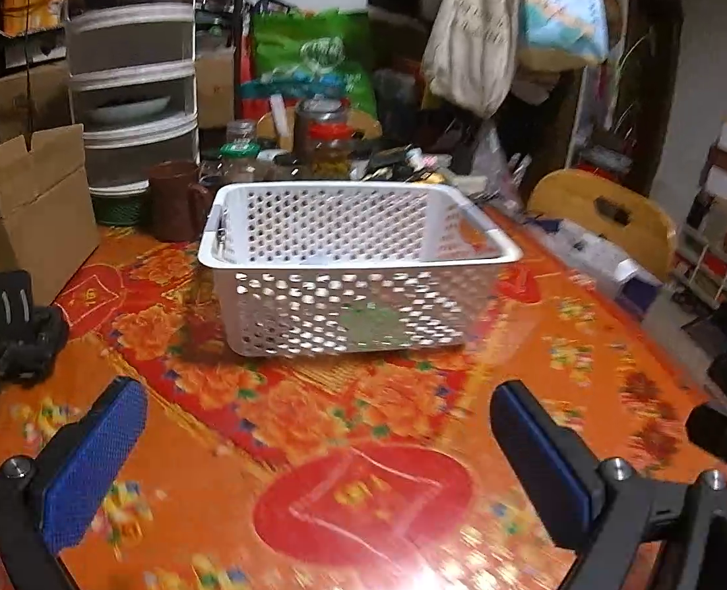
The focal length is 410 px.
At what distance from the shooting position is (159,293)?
19.18 inches

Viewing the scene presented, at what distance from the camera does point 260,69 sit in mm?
1036

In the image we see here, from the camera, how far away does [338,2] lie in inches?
47.29

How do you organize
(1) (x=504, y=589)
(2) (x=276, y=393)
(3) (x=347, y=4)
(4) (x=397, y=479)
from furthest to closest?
(3) (x=347, y=4), (2) (x=276, y=393), (4) (x=397, y=479), (1) (x=504, y=589)

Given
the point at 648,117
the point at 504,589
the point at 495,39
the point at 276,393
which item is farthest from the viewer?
the point at 648,117

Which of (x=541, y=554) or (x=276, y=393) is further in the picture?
(x=276, y=393)

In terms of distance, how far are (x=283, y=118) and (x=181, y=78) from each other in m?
0.548

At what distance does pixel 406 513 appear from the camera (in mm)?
296

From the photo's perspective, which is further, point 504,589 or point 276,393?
point 276,393

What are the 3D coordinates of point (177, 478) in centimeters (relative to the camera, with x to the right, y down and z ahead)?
(-15.0, 15.8, 29.0)

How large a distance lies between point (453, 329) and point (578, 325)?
24.9 cm

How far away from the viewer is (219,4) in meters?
0.822

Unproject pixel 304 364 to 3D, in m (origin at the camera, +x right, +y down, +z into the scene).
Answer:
(-0.061, 0.073, 0.423)

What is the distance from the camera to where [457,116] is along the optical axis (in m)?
1.164

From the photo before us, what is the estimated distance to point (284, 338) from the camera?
37.6cm

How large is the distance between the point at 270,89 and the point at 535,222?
802 mm

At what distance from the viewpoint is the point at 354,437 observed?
13.96 inches

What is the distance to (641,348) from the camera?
494 mm

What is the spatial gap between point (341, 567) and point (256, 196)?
411 millimetres

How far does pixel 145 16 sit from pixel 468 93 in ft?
2.523

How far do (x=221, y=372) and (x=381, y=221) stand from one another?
0.922ft

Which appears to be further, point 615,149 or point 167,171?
point 615,149

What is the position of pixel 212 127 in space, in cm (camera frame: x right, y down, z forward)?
(-40.4, -45.4, 98.6)
